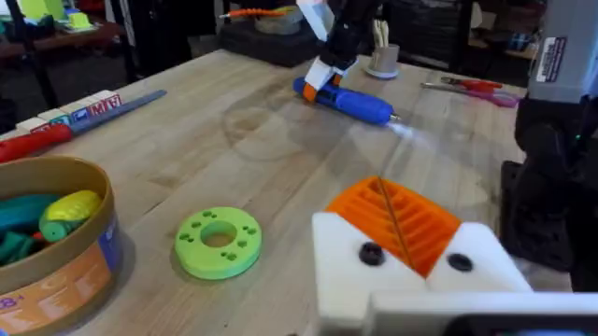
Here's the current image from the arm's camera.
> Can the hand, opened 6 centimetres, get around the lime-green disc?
no
